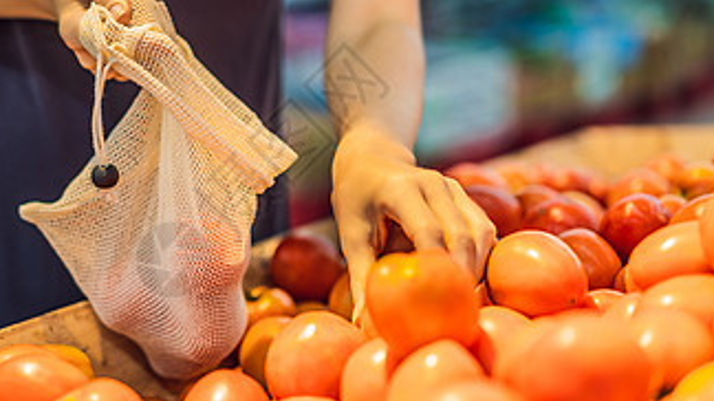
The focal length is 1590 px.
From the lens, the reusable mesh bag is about 0.953 m away.
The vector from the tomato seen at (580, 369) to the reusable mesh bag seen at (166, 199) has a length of 0.301 m.
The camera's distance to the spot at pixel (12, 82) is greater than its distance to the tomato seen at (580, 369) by 0.445 m.
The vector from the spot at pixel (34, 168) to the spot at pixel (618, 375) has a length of 0.573 m.
